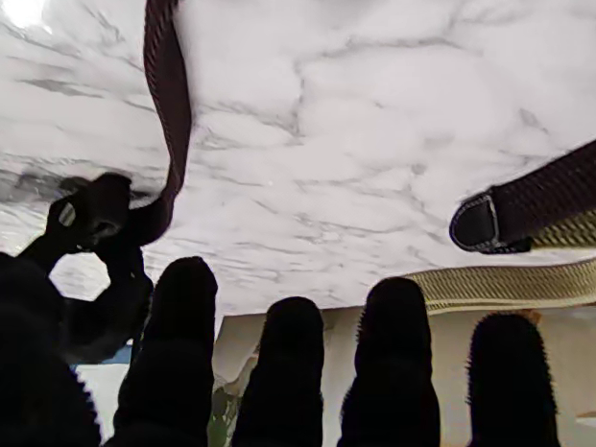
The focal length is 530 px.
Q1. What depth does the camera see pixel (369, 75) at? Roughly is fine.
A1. Roughly 22 cm

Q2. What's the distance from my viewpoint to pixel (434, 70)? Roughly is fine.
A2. Roughly 21 cm

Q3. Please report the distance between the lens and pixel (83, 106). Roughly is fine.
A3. Roughly 26 cm

